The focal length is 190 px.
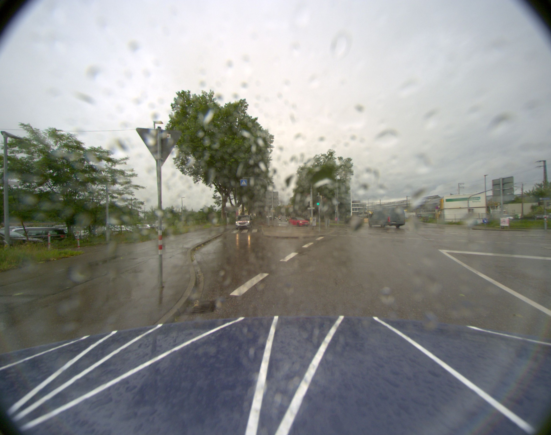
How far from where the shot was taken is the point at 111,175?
11564mm

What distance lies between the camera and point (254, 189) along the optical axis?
62.8 metres

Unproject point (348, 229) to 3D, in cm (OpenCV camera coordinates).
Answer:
(796, 109, 2130)

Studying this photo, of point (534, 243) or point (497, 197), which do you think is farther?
point (497, 197)

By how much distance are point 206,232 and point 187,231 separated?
10.6 feet

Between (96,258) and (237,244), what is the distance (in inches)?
249

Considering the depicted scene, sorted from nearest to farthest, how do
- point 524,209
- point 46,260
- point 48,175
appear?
point 46,260 → point 48,175 → point 524,209

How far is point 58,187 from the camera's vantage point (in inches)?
479

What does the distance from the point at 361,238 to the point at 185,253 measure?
10341 millimetres

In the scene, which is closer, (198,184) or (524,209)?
(198,184)

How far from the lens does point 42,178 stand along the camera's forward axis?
35.3 ft

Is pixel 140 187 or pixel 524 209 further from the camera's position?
pixel 524 209

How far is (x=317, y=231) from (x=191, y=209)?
41.8 m

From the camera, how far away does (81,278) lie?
5.04m

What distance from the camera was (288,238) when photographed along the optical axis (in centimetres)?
1299

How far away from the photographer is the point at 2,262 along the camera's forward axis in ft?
18.1

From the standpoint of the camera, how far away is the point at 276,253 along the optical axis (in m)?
8.50

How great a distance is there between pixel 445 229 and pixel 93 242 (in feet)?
182

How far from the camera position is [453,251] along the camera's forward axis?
26.3 feet

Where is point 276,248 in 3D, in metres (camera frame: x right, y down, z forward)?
(0.00, 1.44, 9.76)

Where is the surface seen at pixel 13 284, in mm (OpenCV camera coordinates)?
(-6342, 1570, 4655)

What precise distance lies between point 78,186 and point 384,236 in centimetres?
1939

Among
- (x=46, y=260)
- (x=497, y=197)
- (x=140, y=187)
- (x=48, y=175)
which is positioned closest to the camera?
(x=46, y=260)
